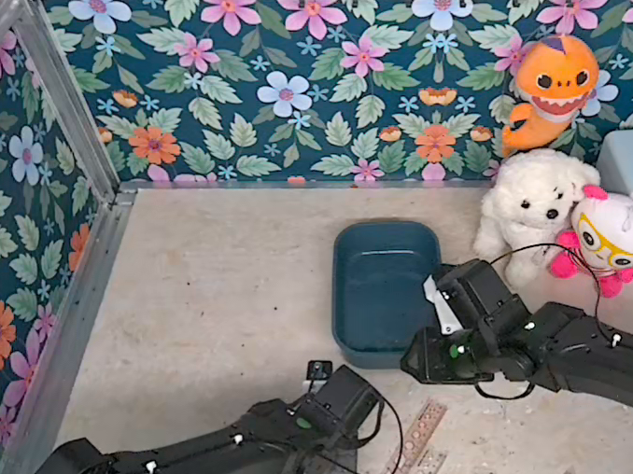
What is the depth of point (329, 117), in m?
1.17
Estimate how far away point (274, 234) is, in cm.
116.3
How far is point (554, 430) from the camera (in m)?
0.93
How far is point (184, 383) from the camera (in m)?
0.98
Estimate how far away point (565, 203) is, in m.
0.99
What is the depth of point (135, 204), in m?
1.21
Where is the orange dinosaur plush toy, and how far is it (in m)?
(558, 75), 0.983 m
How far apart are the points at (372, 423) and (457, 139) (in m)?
0.60
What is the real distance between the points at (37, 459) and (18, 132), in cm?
47.0
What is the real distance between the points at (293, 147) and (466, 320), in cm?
59.7
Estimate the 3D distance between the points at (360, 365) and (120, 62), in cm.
60.6
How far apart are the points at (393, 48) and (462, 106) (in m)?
0.16
